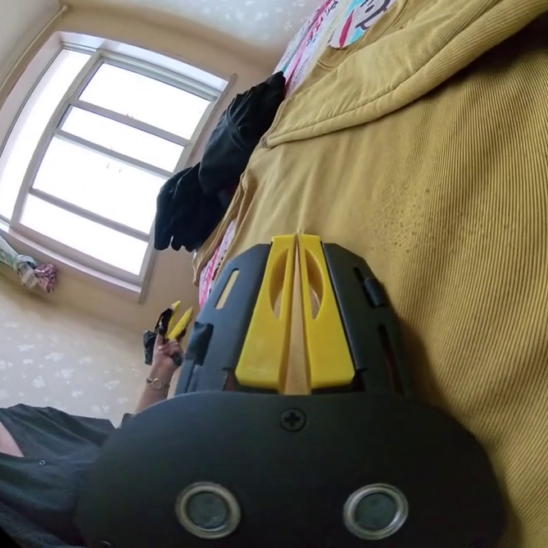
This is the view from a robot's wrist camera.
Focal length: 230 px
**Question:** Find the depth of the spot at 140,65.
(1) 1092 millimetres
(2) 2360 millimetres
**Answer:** (1) 1092 millimetres

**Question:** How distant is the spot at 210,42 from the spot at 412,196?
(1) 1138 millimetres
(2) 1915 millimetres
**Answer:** (2) 1915 millimetres

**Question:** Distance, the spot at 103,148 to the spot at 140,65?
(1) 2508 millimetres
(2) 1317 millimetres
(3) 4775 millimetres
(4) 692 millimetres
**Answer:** (4) 692 millimetres

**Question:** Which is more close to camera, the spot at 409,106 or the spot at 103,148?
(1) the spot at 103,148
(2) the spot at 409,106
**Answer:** (2) the spot at 409,106

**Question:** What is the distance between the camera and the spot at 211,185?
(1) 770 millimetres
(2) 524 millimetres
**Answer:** (2) 524 millimetres

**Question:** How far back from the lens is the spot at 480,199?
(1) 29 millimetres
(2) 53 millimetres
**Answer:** (2) 53 millimetres

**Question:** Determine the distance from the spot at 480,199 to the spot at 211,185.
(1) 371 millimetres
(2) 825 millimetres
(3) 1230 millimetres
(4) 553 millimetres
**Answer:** (4) 553 millimetres

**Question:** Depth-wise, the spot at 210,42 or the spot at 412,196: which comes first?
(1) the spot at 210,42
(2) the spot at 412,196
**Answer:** (2) the spot at 412,196

